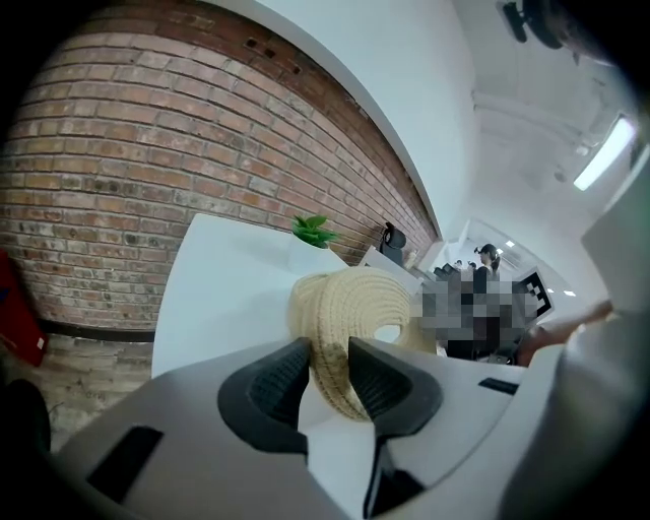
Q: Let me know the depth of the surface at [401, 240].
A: The depth is 116.0 cm.
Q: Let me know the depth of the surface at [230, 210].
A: The depth is 52.0 cm.
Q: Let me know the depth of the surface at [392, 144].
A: The depth is 71.0 cm.
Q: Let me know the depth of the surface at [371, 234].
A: The depth is 116.2 cm.
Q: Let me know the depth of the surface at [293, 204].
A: The depth is 66.8 cm.
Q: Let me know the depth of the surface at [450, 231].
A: The depth is 221.1 cm.
